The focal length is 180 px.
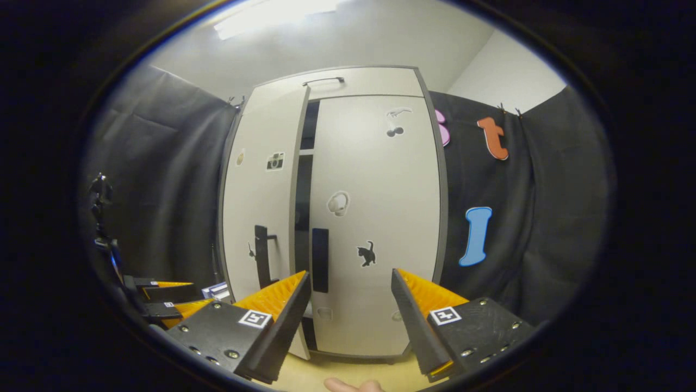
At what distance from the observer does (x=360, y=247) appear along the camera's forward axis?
0.33 m

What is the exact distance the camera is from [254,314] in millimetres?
66

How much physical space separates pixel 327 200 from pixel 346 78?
38.4 cm

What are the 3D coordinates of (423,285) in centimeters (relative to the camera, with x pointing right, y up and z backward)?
(5.8, -7.5, -11.2)

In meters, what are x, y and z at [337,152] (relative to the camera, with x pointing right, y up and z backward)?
(-0.023, 0.113, -0.352)

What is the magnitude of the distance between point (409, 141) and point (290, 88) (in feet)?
1.26

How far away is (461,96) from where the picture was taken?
1.14 meters

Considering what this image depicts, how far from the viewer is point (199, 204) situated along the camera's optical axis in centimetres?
54.7

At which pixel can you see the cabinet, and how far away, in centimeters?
(359,81), 36.7 centimeters

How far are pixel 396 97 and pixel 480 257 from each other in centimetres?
84.5

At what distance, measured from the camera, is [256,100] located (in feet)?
1.33

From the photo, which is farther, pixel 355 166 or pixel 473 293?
pixel 473 293

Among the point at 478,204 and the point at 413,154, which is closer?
the point at 413,154

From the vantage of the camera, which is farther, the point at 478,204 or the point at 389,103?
the point at 478,204

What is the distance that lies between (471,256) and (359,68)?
0.96m

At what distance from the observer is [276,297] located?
0.321 ft

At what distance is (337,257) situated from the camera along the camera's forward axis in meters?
0.33

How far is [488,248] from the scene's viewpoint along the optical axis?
2.020 ft
